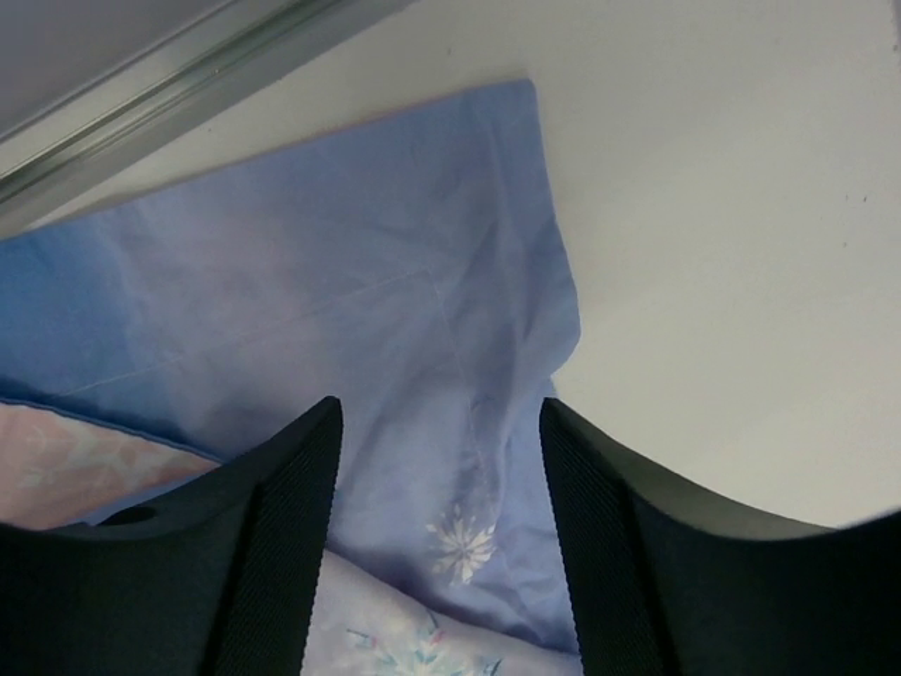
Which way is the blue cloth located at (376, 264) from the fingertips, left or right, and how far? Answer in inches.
I'd say 0.8 in left.

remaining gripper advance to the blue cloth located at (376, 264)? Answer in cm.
5.4 cm from the fingertips.

